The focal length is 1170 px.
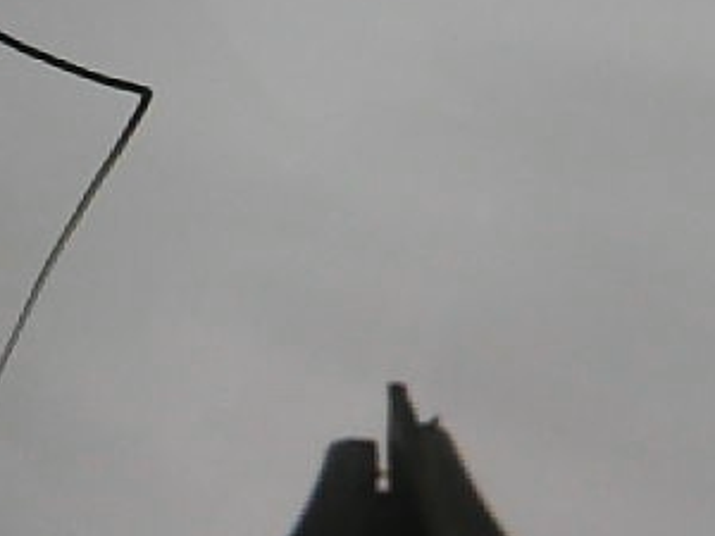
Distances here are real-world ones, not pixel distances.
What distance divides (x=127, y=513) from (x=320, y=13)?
0.203 metres

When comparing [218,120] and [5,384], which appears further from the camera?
[5,384]

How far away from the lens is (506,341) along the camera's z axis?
37.6 cm

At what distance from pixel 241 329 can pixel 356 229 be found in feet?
0.192

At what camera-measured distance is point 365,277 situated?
0.392 meters

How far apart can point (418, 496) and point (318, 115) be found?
29.9 centimetres

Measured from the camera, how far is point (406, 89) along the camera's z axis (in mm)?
375

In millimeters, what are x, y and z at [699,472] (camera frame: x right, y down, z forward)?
(103, 62, 359)

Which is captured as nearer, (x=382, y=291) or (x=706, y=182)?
(x=706, y=182)

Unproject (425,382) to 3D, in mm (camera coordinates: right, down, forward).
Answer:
(23, 38, 390)

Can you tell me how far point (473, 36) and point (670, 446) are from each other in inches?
5.50

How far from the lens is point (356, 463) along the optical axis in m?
0.107

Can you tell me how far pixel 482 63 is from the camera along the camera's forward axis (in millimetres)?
363

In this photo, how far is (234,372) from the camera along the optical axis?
0.420m

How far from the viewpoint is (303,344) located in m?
0.406

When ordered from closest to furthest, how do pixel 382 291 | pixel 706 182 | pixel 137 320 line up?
pixel 706 182, pixel 382 291, pixel 137 320

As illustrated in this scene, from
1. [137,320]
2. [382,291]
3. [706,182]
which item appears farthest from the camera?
[137,320]

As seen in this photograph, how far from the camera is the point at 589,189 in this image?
0.356 metres

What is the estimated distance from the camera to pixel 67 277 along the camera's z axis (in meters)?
0.442

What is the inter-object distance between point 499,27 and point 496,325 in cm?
9.4

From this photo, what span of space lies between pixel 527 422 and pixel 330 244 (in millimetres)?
88

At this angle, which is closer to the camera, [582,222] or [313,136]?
[582,222]

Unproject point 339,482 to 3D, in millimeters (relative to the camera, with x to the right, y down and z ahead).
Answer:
(-2, 19, 103)
